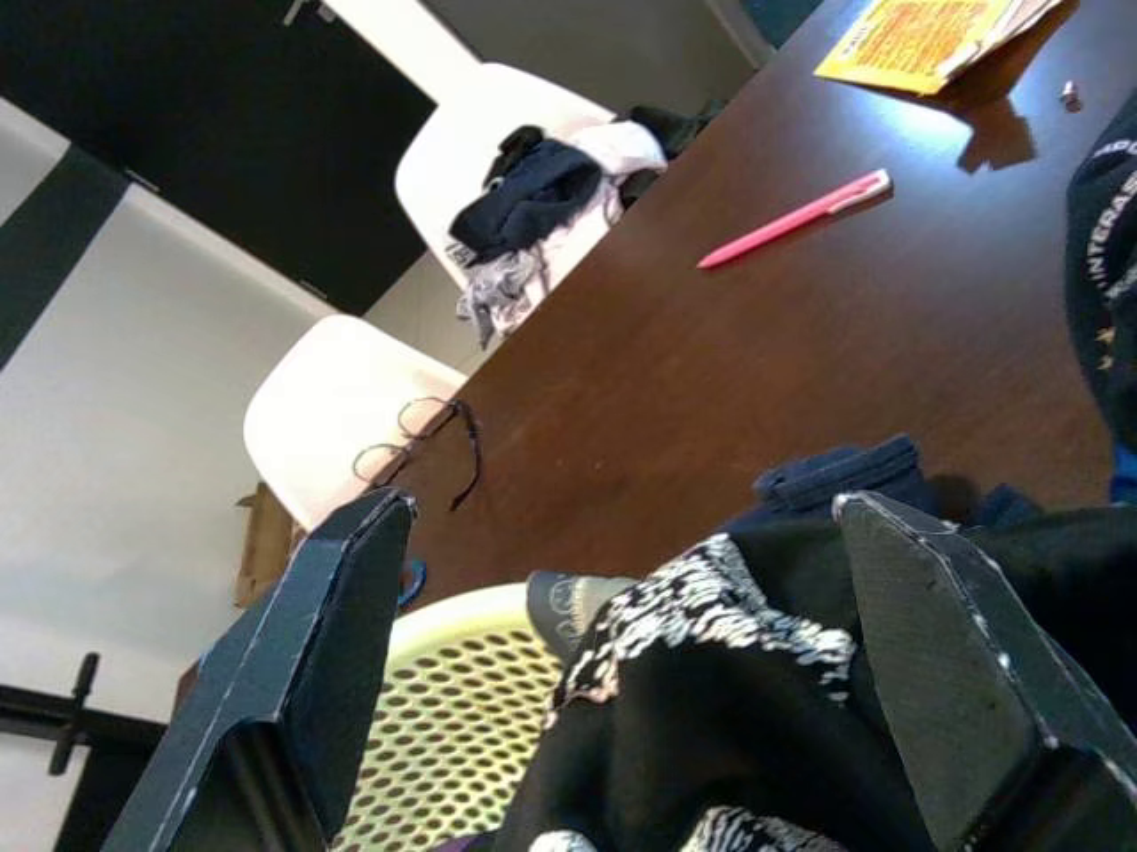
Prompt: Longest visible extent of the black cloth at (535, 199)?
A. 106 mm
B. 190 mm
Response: B

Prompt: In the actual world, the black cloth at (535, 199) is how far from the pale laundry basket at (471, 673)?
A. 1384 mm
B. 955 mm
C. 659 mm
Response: C

